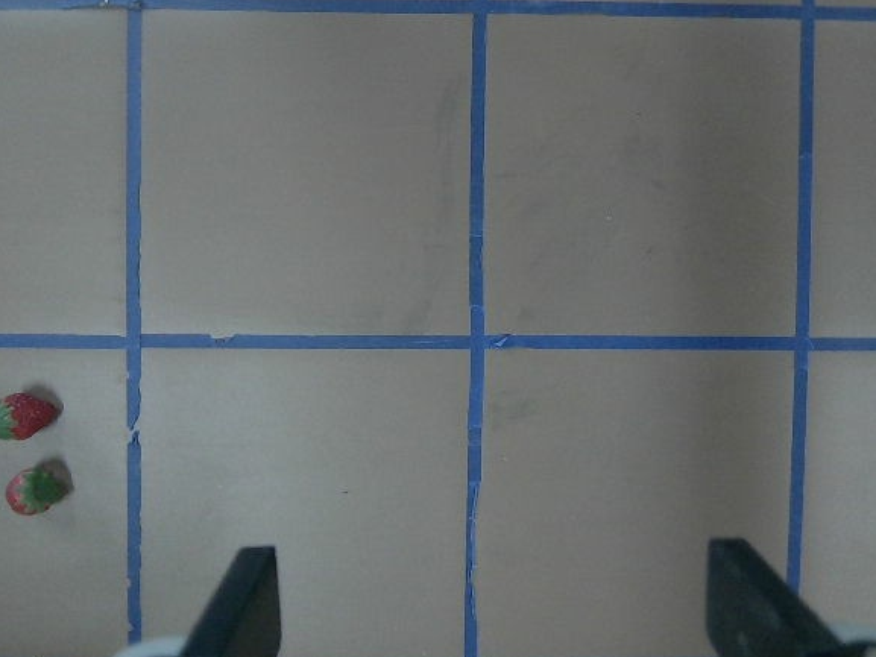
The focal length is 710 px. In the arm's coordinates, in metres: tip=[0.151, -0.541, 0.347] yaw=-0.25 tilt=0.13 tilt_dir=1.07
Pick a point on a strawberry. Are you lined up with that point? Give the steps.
Strawberry: at (18, 416)
Spot straight below the gripper: (442, 399)
Error right in the image ≈ -0.287 m
Error up in the image ≈ -0.002 m
Image right, in the arm's axes = (cos(yaw), sin(yaw)) = (cos(-0.25), sin(-0.25)) = (0.969, -0.247)
Image up, in the arm's axes = (-sin(yaw), cos(yaw)) = (0.247, 0.969)
Move = error right · image right + error up · image up = -0.287 · (0.969, -0.247) + (-0.002) · (0.247, 0.969) = (-0.279, 0.069) m
New position = tip + move = (0.151, -0.541) + (-0.279, 0.069) = (-0.128, -0.472) m
Length of the move = √((-0.279)² + 0.069²) = 0.287 m
Lined up (within 0.02 m)? 0.287 ≥ 0.02, so no
